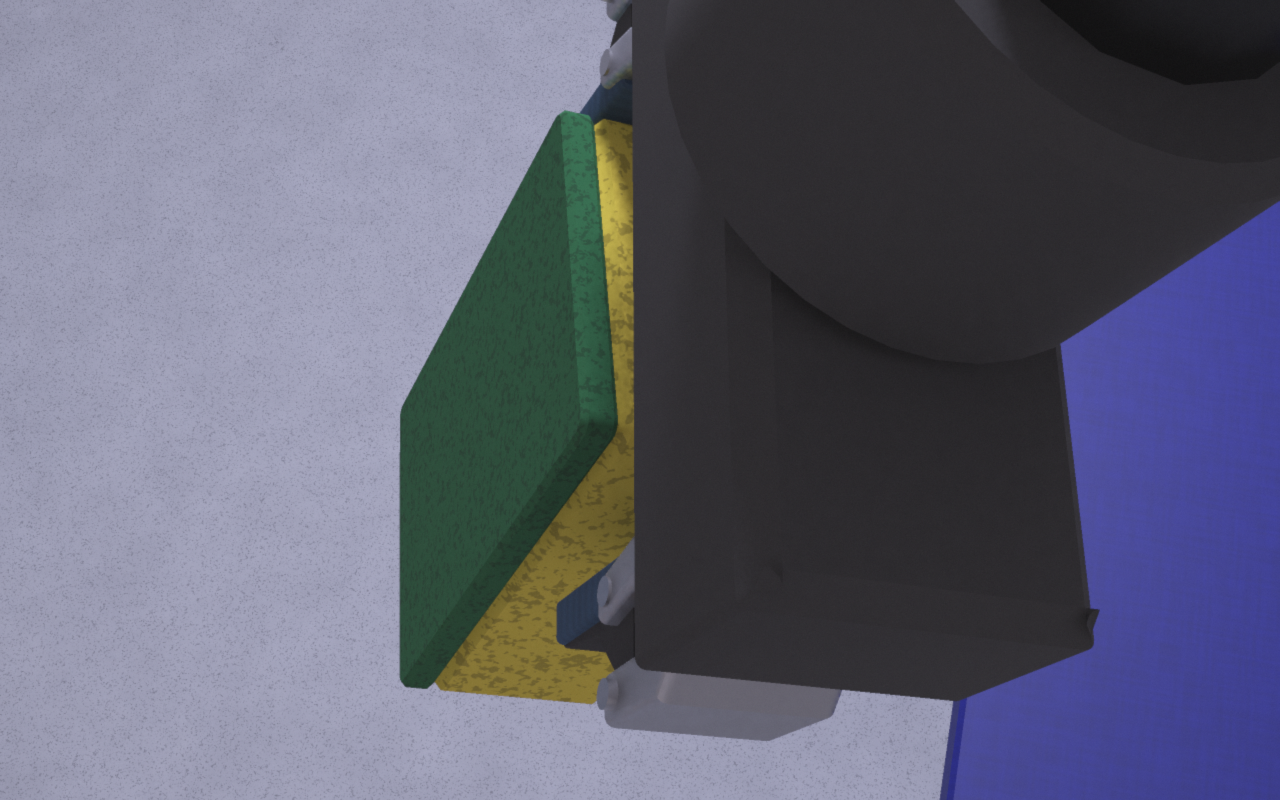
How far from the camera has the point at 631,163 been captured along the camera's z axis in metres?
0.281

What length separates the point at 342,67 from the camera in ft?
5.755

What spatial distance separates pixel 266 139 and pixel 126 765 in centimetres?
65.4

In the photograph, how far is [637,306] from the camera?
0.226 metres

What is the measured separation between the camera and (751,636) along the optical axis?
195 mm

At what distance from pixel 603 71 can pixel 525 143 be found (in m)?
1.432

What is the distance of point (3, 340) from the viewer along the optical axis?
1576mm

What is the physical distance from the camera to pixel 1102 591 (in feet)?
1.918

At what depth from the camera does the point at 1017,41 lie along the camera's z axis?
161mm

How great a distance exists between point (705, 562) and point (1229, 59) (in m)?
0.077

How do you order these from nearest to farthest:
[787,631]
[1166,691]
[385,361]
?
1. [787,631]
2. [1166,691]
3. [385,361]

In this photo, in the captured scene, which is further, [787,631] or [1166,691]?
[1166,691]

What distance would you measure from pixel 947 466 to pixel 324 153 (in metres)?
1.555

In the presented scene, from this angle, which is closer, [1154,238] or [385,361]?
[1154,238]

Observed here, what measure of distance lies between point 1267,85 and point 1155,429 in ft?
1.526

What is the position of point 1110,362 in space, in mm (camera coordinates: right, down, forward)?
(176, -14, 635)

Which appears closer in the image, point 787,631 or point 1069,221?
point 1069,221

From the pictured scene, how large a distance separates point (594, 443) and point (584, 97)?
1509 mm

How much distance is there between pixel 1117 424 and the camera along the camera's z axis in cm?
62.1

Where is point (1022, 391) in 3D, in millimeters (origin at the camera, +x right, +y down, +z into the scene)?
(46, -1, 207)

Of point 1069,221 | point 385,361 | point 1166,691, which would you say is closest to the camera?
point 1069,221

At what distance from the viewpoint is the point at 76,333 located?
1.579 meters

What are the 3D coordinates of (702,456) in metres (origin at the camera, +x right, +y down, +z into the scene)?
(0.007, 0.007, 0.199)
